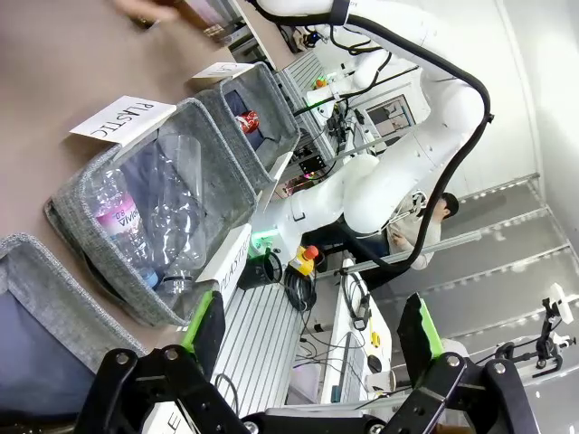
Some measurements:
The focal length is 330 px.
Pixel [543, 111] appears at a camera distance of 2388 millimetres.
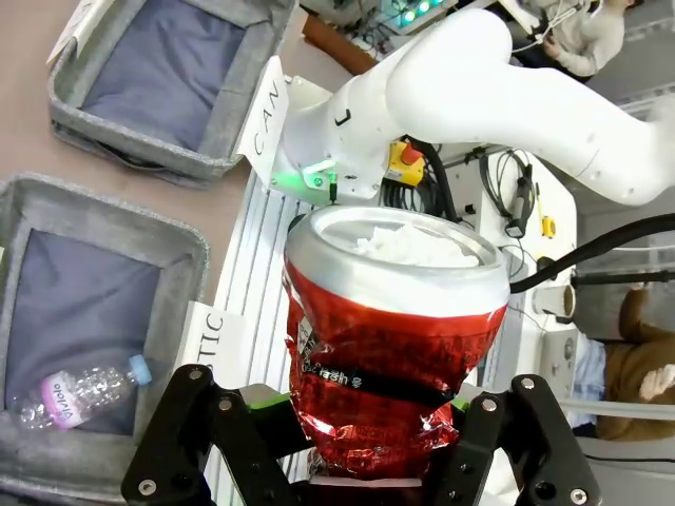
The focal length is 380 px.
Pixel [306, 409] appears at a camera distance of 97 millimetres.
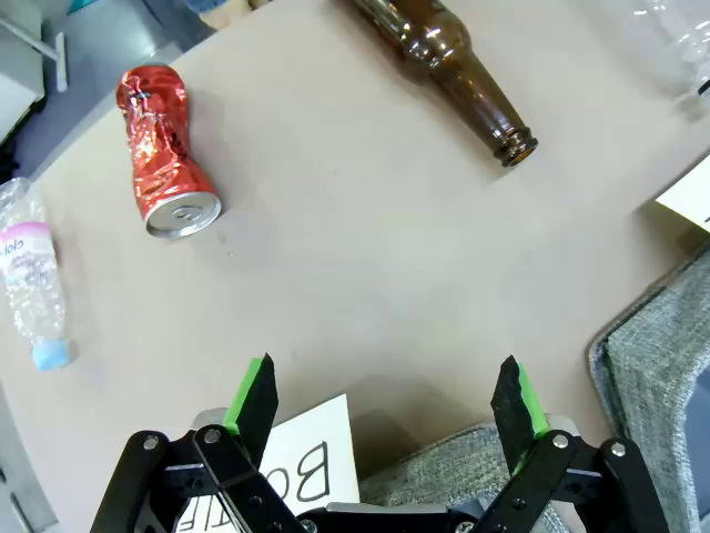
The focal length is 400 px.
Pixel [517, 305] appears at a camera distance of 227 millimetres.
